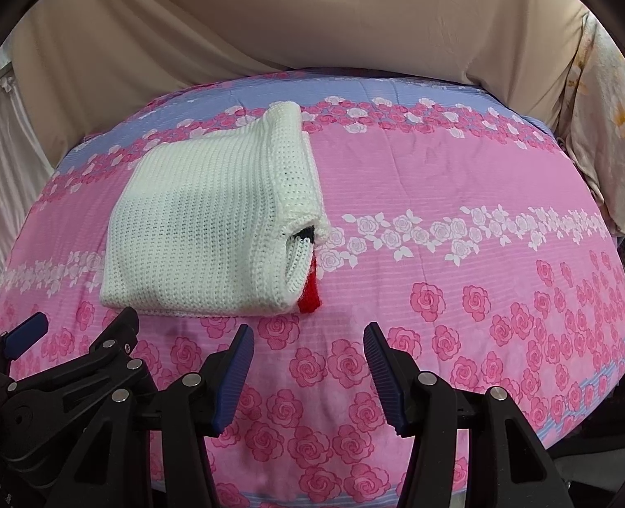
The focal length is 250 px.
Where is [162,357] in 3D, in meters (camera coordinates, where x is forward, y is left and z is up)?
(0.199, 0.145, -0.097)

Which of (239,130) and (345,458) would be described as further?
(239,130)

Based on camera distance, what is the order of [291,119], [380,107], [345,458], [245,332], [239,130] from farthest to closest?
1. [380,107]
2. [239,130]
3. [291,119]
4. [345,458]
5. [245,332]

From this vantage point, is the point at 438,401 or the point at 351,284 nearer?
the point at 438,401

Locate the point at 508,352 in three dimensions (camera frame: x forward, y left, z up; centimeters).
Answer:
(18.5, -20.0, -9.6)

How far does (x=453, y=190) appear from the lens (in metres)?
0.295

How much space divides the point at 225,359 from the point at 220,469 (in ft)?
0.506

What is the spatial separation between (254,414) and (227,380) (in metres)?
0.131

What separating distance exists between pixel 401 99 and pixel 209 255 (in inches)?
18.94

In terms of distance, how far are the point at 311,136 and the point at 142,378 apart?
0.374m

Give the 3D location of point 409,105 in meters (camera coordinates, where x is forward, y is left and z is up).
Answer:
(0.419, -0.193, 0.299)

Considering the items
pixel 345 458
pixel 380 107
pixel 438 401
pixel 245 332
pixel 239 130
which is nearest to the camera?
pixel 438 401

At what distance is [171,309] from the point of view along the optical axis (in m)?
0.202

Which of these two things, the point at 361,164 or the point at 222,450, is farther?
the point at 361,164

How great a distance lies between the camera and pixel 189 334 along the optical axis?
212 millimetres

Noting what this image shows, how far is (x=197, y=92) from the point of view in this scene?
0.554 meters

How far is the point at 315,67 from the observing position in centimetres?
55.1

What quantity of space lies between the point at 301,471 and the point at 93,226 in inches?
17.10

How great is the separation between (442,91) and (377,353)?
2.080 feet

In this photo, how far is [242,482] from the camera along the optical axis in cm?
13.9

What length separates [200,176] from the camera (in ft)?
0.766

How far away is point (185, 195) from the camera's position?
22.4 cm

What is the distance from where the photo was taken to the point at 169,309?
20.2cm
